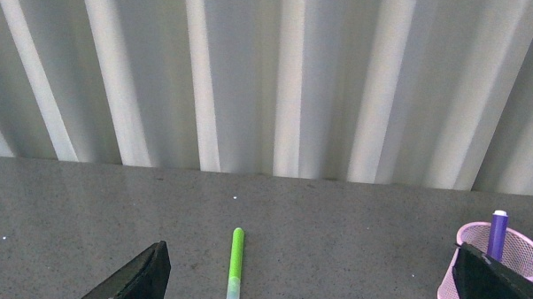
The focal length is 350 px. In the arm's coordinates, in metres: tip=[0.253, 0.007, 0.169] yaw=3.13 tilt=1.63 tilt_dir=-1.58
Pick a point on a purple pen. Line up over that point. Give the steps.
Purple pen: at (499, 222)
Spot straight below the gripper: below the image
Offset right in the image: about 0.251 m
Offset up in the image: about 0.255 m
Image right, in the arm's axes = (cos(yaw), sin(yaw)) = (cos(3.13), sin(3.13)) = (-1.000, 0.012)
Image up, in the arm's axes = (-sin(yaw), cos(yaw)) = (-0.012, -1.000)
Move = offset right * image right + offset up * image up = 0.251 * (-1.000, 0.012) + 0.255 * (-0.012, -1.000) = (-0.254, -0.252) m
New position = tip + move = (0.253, 0.007) + (-0.254, -0.252) = (-0.001, -0.245) m
Distance to move = sqrt((-0.254)^2 + (-0.252)^2) = 0.358 m
Lined up to begin with (within 0.02 m)? 0.358 >= 0.02, so no
